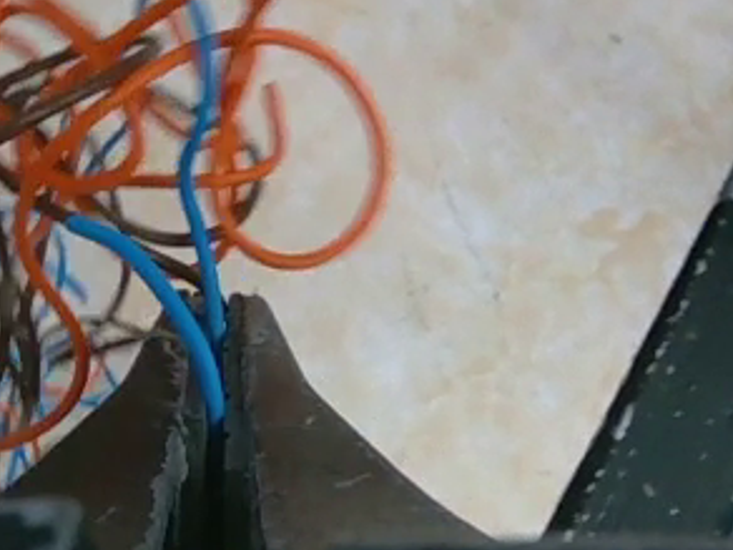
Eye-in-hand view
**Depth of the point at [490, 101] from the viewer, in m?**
Approx. 0.500 meters

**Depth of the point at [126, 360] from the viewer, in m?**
Approx. 0.375 meters

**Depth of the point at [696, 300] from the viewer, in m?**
Approx. 0.517 meters

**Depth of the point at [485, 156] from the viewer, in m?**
Approx. 0.488 meters

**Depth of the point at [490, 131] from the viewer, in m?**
Approx. 0.494 meters

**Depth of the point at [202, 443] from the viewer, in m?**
Approx. 0.095 meters

